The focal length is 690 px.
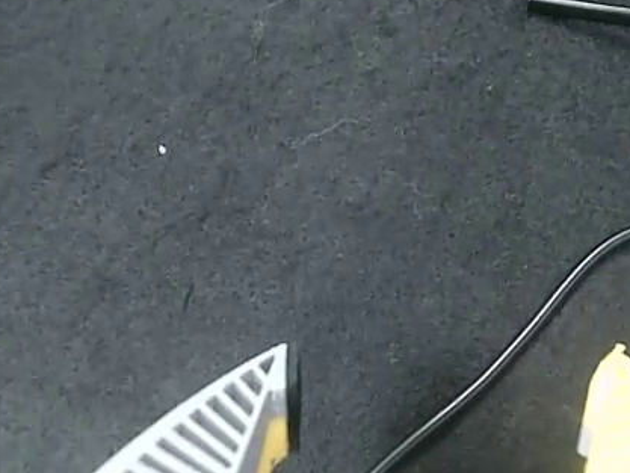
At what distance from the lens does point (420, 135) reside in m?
0.182

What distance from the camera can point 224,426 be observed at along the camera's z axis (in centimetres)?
10.2

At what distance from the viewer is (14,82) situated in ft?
0.624

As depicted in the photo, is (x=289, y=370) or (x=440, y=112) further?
(x=440, y=112)

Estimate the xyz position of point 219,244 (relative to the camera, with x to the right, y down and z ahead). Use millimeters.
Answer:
(-25, 2, 178)

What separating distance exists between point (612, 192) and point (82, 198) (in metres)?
0.138

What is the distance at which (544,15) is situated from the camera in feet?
0.616

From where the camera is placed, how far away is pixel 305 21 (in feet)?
0.625

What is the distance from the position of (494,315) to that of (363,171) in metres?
0.050

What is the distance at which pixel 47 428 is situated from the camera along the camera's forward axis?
0.170m

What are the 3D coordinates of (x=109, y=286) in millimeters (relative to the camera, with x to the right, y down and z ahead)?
(-52, 13, 177)

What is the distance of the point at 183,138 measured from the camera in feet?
0.606

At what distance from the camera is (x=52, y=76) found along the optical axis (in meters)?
0.190

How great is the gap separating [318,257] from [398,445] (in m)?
0.050

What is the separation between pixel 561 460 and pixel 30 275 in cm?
14.0

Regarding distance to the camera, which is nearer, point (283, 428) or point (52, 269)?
point (283, 428)

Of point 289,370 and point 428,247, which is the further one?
point 428,247

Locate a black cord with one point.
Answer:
[463, 398]
